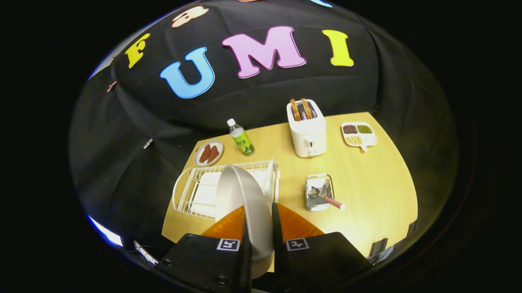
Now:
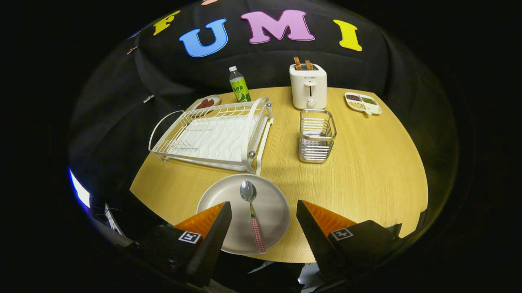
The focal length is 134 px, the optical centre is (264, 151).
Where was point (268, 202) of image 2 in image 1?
hidden
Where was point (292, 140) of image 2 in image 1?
[298, 190]
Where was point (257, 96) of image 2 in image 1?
[259, 140]
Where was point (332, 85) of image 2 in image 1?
[327, 113]
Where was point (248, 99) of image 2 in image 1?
[252, 149]
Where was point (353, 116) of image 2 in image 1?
[350, 153]
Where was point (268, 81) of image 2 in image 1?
[265, 119]
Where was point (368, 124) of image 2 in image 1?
[363, 160]
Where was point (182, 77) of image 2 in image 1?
[176, 118]
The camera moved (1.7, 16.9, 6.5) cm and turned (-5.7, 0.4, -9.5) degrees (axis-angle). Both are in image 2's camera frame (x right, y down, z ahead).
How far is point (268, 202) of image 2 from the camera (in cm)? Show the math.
In image 1: hidden, so can't triangulate
Depth by eye ≈ 24.4 cm
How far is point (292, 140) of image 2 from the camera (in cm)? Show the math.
In image 1: (298, 190)
Lens distortion: too large to triangulate
Depth by eye ≈ 35.5 cm
